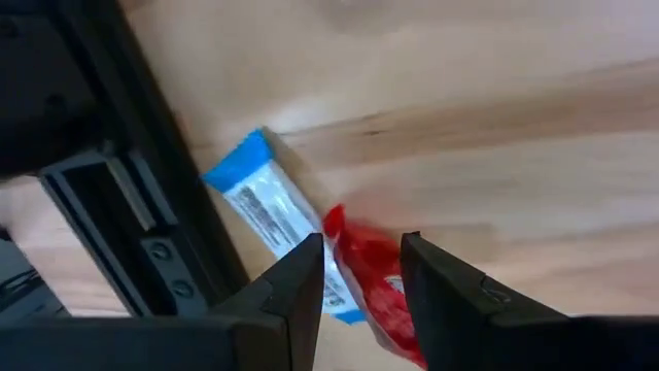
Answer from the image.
Considering only the image's vertical axis, to reach the red candy at (372, 283), which way does the blue-and-white candy at (267, 210) need to move? -> Down
Answer left or right: which side of the blue-and-white candy at (267, 210) is the hand on in the photo? -> Right
I'm trying to figure out the layout here. Is the blue-and-white candy at (267, 210) on the left or the right of the red candy at (372, 283) in the photo? -> Left
